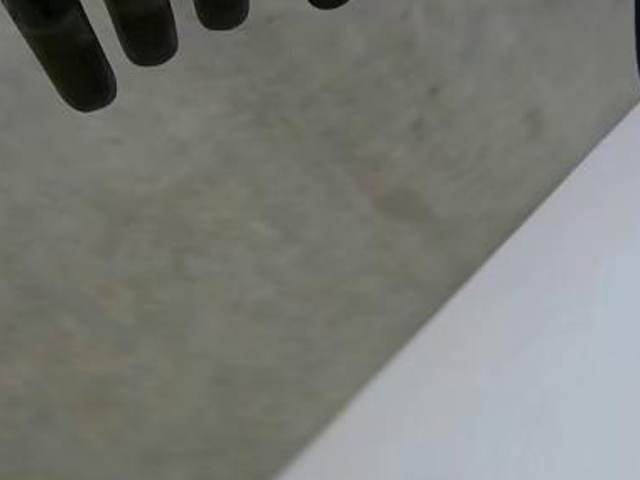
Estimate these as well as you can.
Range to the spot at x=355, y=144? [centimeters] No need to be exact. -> About 65 centimeters
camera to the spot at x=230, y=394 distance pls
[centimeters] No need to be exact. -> About 60 centimeters
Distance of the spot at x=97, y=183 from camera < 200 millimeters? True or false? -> False
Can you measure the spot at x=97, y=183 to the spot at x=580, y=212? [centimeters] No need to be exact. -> About 43 centimeters
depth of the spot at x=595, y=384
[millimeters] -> About 375 millimeters
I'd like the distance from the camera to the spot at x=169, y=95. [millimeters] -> About 596 millimeters
